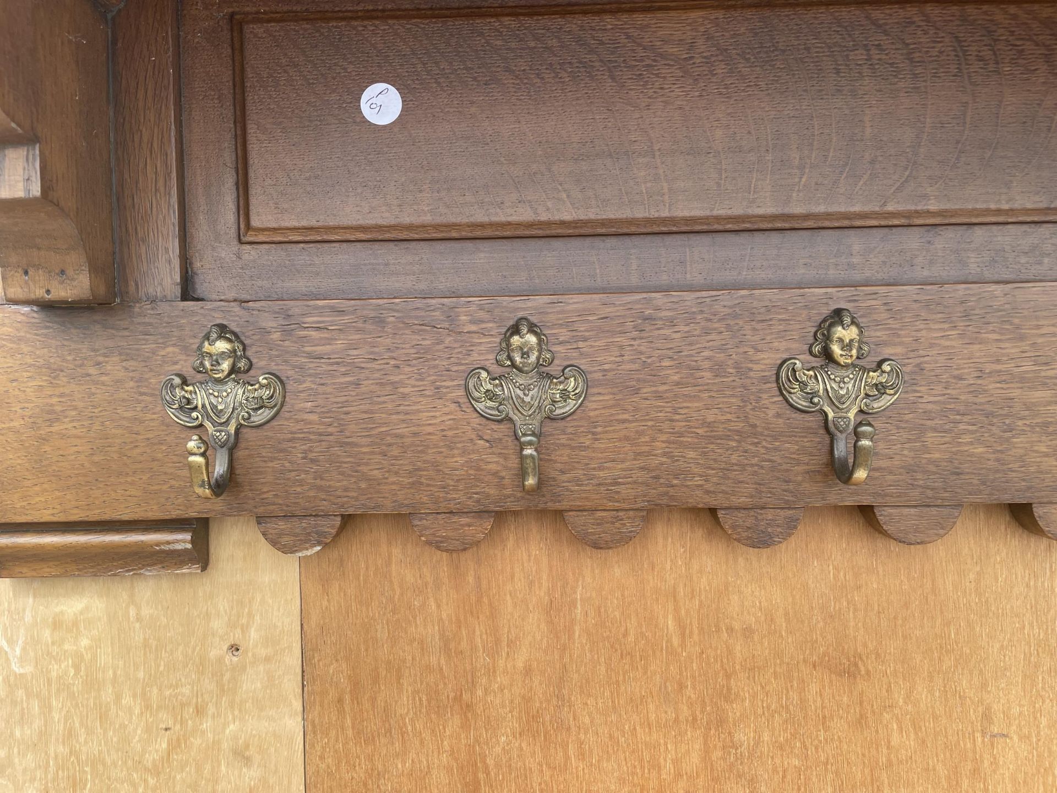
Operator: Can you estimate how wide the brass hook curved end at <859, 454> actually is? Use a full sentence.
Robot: In reality, the brass hook curved end at <859, 454> is 2.6 centimetres wide.
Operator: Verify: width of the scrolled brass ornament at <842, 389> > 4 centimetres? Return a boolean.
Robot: True
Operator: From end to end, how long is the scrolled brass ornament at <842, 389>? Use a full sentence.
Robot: In real life, the scrolled brass ornament at <842, 389> is about 11.2 centimetres long.
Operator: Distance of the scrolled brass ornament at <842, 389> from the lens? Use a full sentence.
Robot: The estimated depth of the scrolled brass ornament at <842, 389> from the camera is 59.5 centimetres.
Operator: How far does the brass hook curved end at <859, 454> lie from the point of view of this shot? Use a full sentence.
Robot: From the lens, the brass hook curved end at <859, 454> is about 57.0 centimetres away.
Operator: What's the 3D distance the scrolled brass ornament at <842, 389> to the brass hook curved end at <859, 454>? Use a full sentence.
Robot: A string stretched from the scrolled brass ornament at <842, 389> to the brass hook curved end at <859, 454> would measure 4.8 centimetres.
